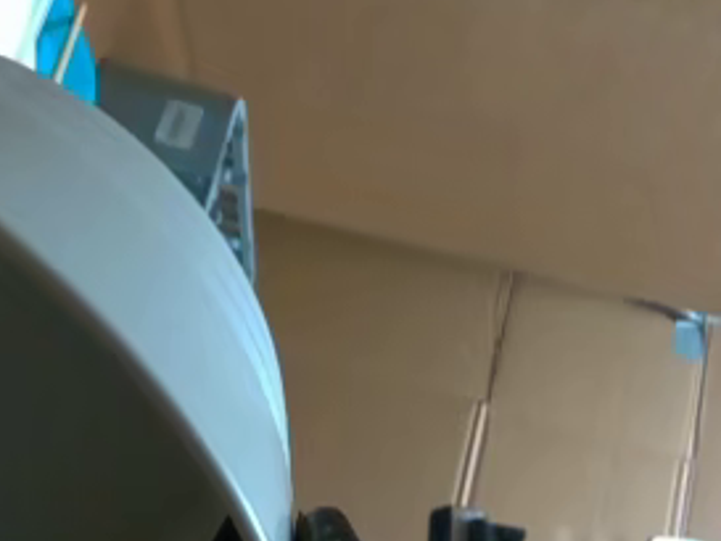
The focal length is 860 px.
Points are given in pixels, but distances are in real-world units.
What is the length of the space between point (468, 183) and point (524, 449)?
0.510 m

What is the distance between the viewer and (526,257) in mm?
1212

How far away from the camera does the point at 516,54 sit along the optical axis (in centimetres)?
74.8

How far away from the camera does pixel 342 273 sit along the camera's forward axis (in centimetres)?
128.5

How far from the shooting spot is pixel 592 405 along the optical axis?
1375mm

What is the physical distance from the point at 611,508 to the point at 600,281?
36.8 centimetres

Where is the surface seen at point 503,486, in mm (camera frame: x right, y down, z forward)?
(212, 325, 1326)

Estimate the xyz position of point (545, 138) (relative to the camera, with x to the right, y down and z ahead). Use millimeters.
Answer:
(185, -134, 883)

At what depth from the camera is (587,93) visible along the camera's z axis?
0.786m

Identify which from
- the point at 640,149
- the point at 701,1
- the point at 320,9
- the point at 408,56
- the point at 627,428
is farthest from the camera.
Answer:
the point at 627,428

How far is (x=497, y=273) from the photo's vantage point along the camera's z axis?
1.323m

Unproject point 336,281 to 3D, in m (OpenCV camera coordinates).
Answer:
(-0.037, 0.015, 1.280)

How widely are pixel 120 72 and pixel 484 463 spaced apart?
0.925 m

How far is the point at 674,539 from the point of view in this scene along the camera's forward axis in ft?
4.508

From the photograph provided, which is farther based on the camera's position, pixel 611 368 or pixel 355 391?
pixel 611 368

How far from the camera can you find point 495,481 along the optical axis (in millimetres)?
1324

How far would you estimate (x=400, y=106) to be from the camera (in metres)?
0.872

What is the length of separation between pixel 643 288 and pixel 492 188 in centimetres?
35.2

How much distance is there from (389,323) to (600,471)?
0.406 meters

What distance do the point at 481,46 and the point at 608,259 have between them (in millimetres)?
504

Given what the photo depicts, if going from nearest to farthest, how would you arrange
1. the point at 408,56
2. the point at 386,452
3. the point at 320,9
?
1. the point at 320,9
2. the point at 408,56
3. the point at 386,452

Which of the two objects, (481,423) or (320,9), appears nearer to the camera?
(320,9)

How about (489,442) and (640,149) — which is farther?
(489,442)
